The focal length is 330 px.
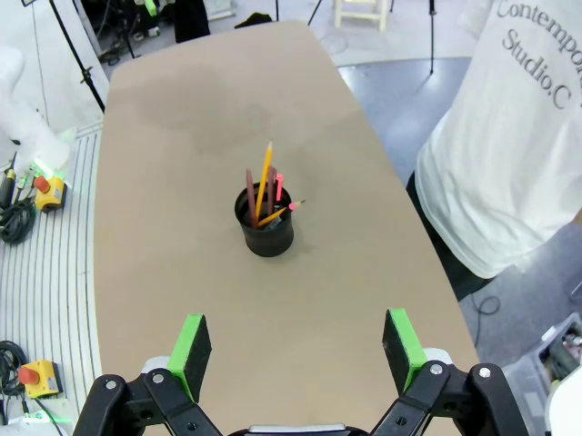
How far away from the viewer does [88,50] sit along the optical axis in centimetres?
166.1

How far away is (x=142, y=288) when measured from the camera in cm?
52.1

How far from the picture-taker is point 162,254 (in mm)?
548

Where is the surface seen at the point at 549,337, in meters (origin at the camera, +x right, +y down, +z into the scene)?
(1.185, 0.512, 1.119)

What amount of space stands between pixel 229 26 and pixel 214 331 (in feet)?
9.239

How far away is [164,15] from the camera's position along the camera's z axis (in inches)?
105.67

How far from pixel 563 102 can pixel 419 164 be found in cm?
39.5

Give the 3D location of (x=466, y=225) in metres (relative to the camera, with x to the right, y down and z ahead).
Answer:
(0.333, 0.000, 0.568)

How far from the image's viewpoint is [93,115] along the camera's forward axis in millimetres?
1744

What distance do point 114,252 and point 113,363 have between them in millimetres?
204

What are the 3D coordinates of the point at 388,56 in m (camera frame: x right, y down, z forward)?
(0.763, -1.328, 2.282)

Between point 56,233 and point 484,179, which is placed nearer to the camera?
point 484,179

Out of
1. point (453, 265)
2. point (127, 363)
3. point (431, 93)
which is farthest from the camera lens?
point (431, 93)

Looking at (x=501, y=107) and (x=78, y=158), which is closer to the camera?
(x=501, y=107)

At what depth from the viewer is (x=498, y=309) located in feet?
4.473

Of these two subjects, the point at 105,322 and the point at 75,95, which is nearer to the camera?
the point at 105,322

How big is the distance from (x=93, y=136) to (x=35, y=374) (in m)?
0.715

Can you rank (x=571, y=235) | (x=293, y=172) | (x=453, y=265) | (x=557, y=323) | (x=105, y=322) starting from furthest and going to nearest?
(x=571, y=235), (x=557, y=323), (x=453, y=265), (x=293, y=172), (x=105, y=322)

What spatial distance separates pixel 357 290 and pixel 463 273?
31.8 cm

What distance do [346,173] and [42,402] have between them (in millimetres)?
842

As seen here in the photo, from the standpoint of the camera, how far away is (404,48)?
2.339 metres

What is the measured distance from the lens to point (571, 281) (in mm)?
1392

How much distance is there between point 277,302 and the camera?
1.654 ft
